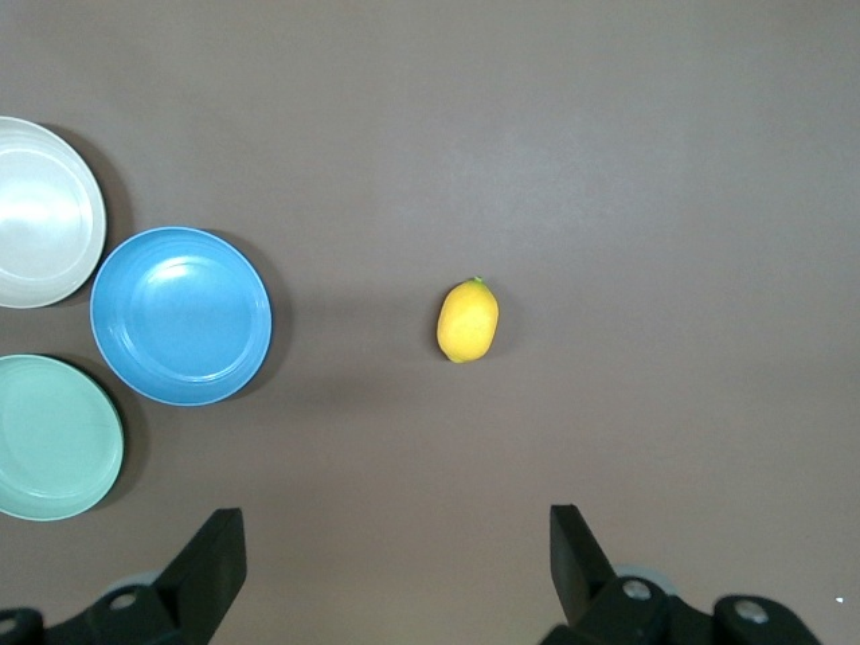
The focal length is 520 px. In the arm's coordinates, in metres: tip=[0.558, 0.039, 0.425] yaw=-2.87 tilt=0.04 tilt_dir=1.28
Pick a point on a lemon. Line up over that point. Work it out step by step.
Lemon: at (466, 320)
Where the gripper would land: (429, 318)
Error right in the image ~ 0.039 m
Error up in the image ~ 0.010 m
Image right, in the arm's axes = (cos(yaw), sin(yaw)) = (cos(-2.87), sin(-2.87)) = (-0.963, -0.268)
Image up, in the arm's axes = (-sin(yaw), cos(yaw)) = (0.268, -0.963)
Move = error right * image right + error up * image up = 0.039 * (-0.963, -0.268) + 0.010 * (0.268, -0.963) = (-0.035, -0.020) m
Target = tip + move = (0.558, 0.039) + (-0.035, -0.020) = (0.523, 0.019) m
Length of the move = sqrt((-0.035)**2 + (-0.020)**2) = 0.040 m
Lined up to begin with (within 0.02 m)? 0.040 >= 0.02, so no
